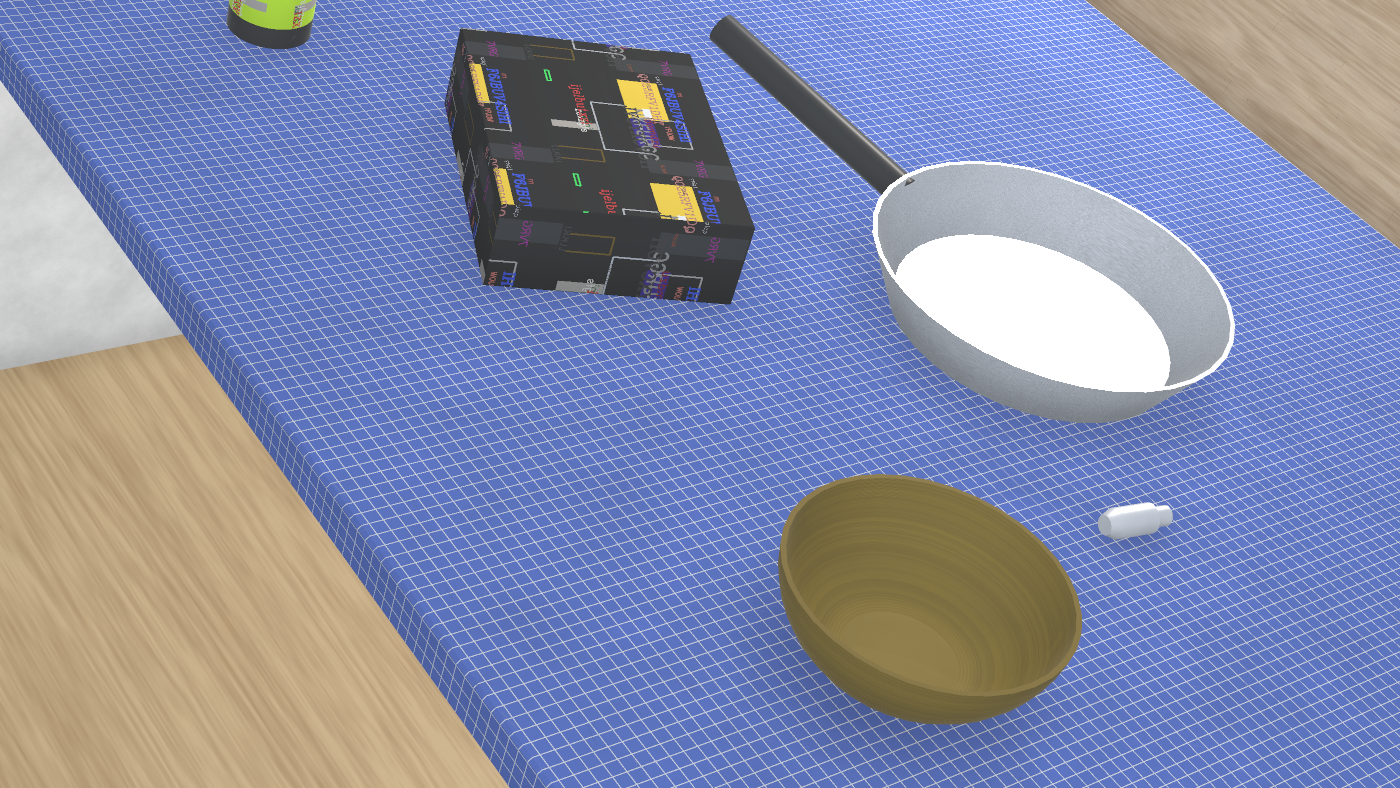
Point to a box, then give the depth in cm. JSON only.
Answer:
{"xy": [594, 169], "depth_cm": 135.5}

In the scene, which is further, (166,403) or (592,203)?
(166,403)

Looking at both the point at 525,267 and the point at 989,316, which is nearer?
the point at 525,267

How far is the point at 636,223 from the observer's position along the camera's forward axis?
4.363 ft

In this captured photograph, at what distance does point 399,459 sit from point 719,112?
46.5 centimetres

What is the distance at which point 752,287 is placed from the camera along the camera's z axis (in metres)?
1.406

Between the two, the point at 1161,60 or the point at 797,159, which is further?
the point at 1161,60

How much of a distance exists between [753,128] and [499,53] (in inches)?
8.23

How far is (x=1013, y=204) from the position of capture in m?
1.518

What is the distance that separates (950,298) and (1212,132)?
0.389 m

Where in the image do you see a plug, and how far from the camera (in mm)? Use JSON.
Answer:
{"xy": [1134, 520], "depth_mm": 1291}

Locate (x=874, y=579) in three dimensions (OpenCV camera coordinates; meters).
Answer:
(0.093, 0.099, 1.202)

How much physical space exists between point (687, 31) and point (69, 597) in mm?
741

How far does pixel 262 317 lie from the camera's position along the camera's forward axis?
1261 mm

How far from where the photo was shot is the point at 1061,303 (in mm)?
1474

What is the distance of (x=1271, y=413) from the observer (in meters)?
1.443

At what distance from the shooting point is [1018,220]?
4.990 ft

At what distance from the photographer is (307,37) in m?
1.498

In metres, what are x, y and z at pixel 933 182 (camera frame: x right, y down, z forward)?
(0.154, -0.140, 1.488)
